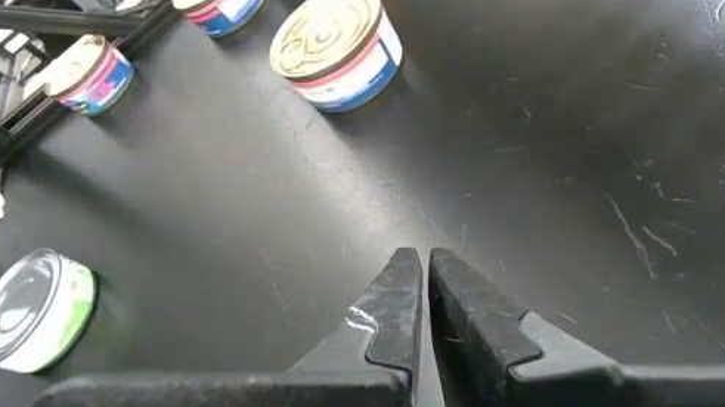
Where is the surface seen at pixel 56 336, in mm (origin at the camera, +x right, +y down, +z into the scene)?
(-214, 94, 348)

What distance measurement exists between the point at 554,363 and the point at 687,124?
0.211 metres

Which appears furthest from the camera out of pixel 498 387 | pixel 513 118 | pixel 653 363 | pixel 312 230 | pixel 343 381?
pixel 312 230

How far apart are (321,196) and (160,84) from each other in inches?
11.87

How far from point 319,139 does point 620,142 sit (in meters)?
0.193

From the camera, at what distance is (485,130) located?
0.895ft

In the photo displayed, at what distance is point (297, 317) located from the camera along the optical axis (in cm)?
27.3

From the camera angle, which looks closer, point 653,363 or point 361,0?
point 653,363

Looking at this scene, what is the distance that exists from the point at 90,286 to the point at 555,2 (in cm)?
38.8

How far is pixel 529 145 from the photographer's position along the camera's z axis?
25.3cm

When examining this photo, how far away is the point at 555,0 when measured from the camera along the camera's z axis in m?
0.295

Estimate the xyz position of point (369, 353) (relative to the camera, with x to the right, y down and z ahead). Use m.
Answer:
(0.001, 0.019, 0.062)

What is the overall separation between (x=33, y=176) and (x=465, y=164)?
1.701ft

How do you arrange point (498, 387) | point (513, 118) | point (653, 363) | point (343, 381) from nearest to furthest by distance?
point (343, 381), point (498, 387), point (653, 363), point (513, 118)

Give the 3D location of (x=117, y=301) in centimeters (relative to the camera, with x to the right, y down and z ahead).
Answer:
(-18.0, 7.2, 36.3)

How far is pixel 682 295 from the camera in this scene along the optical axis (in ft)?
0.606

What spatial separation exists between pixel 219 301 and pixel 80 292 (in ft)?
0.421

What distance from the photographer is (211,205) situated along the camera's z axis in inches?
14.35

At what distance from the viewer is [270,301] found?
0.949ft

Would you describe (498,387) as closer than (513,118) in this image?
Yes

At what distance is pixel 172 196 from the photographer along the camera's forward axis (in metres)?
0.396

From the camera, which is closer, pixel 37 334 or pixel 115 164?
pixel 37 334

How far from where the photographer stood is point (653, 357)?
18.0 cm
